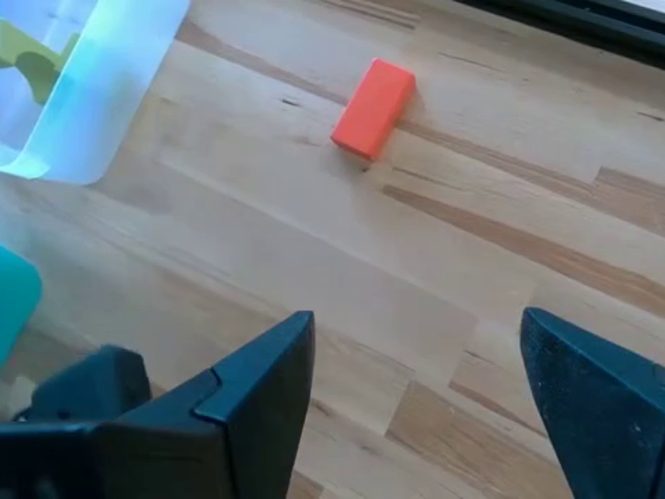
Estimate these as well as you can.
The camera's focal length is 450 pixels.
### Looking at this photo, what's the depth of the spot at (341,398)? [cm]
28.0 centimetres

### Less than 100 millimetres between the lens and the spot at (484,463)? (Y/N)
N

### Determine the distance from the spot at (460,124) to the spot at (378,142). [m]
0.055 metres

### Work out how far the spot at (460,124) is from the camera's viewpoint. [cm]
28.5 centimetres

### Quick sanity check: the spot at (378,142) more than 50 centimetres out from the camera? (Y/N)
N

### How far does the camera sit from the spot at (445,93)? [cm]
29.1 centimetres

